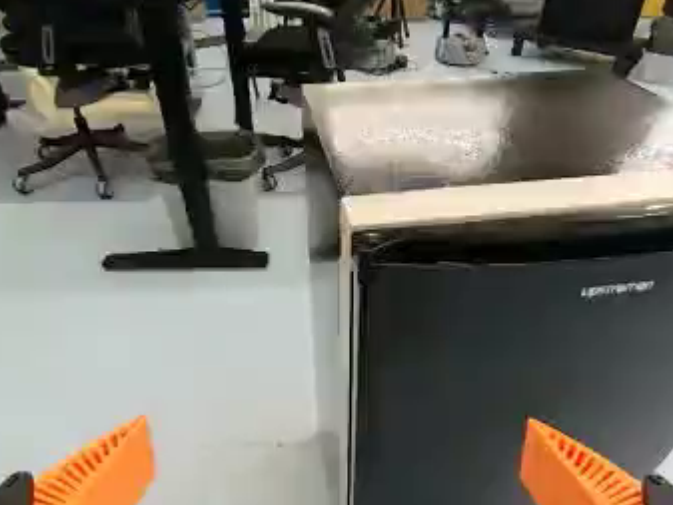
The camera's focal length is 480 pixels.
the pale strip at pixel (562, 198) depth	43 cm
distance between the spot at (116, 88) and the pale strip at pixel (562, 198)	192 cm
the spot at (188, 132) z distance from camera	132 cm
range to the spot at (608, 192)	43 cm
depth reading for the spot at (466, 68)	383 cm
